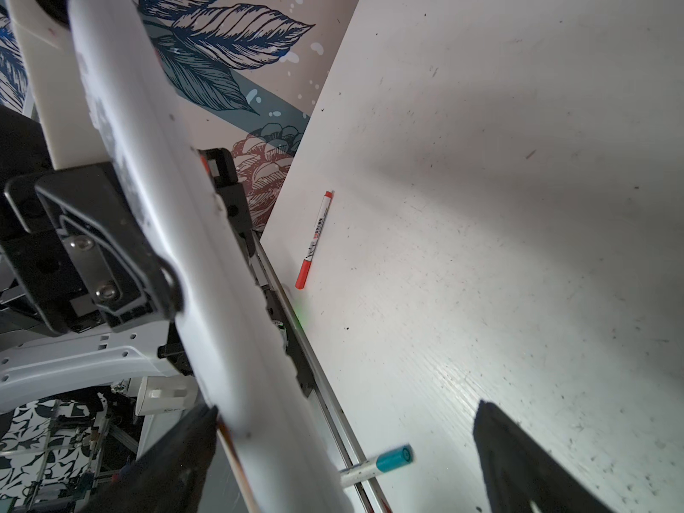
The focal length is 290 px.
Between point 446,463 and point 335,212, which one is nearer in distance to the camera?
point 446,463

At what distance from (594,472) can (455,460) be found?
0.275ft

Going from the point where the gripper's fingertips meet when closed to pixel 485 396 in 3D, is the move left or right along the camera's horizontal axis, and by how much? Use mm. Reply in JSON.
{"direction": "right", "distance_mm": 102}

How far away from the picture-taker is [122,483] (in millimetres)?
63

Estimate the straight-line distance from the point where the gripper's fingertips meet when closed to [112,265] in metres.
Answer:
0.108

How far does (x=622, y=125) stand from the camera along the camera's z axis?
6.89 inches

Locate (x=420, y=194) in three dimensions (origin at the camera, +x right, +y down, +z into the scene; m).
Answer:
(0.081, -0.060, 0.292)

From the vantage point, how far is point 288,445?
7.8 centimetres

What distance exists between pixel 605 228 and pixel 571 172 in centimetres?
4.3

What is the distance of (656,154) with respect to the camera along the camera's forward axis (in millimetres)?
160

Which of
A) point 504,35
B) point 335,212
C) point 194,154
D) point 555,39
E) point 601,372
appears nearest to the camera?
point 194,154

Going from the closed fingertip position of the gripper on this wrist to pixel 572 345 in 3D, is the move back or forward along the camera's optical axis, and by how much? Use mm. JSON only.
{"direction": "forward", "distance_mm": 77}

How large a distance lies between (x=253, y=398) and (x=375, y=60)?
17.96 inches

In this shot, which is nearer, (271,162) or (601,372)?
(601,372)

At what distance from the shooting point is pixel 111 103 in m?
0.073

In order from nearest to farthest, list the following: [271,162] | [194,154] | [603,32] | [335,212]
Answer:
[194,154], [603,32], [335,212], [271,162]

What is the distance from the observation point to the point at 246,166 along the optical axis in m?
0.611

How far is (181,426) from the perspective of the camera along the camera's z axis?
0.081 m

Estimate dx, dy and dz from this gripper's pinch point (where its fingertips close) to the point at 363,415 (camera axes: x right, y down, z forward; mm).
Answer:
(21, 100, 195)

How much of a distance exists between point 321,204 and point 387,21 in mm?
265

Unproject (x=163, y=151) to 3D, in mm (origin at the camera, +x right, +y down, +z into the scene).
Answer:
(-45, -25, 74)

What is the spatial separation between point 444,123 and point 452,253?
12.9cm

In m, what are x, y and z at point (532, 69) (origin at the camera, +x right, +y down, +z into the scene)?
(0.154, -0.142, 0.228)

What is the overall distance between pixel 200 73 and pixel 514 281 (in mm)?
579

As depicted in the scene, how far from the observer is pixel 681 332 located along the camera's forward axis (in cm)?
14.0

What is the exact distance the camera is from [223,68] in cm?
52.0
